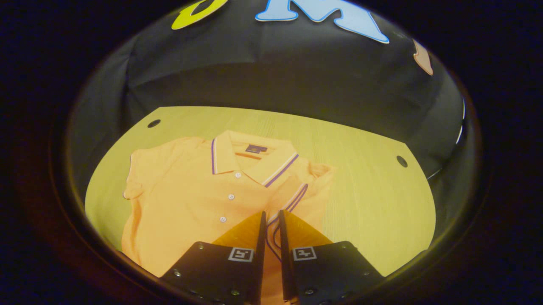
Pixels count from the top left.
The picture puts the light wood-grain table seen at (365,199) at a depth of 20.0 centimetres.
The segment joining pixel (236,125) and the light wood-grain table seen at (365,199) has a length of 35.4 centimetres.
Measured from the camera, pixel (333,195) is 20.9 centimetres away.
The distance from the camera to pixel (254,177) is 21.8 centimetres.
Pixel (176,217) appears at a camera distance of 14.6 centimetres.
Looking through the camera, pixel (267,81) is about 32.4 centimetres away.
From the viewpoint of this photo, pixel (231,169) is 22.3 centimetres away.
